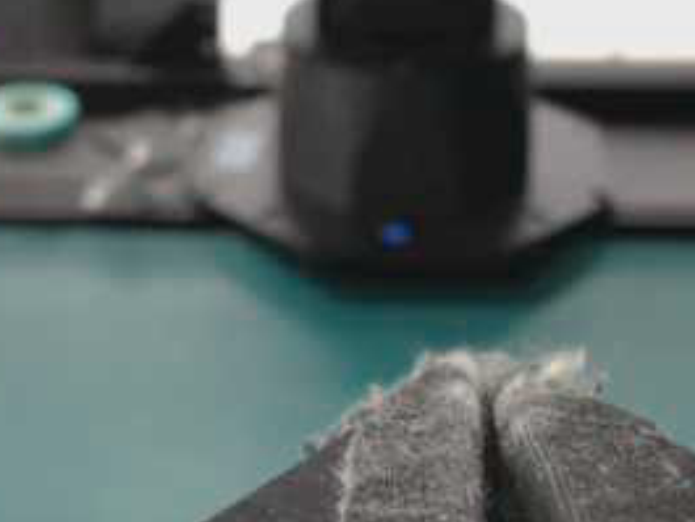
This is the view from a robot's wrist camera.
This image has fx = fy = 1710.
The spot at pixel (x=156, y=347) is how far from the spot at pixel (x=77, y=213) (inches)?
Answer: 4.2 inches
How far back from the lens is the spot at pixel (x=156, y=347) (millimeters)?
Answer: 725 millimeters
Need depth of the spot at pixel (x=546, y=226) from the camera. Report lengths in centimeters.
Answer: 74.4 centimeters
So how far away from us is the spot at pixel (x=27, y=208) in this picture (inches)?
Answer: 31.7 inches
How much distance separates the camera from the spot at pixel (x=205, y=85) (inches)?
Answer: 34.7 inches
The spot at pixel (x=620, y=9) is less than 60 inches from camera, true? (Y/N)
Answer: Y
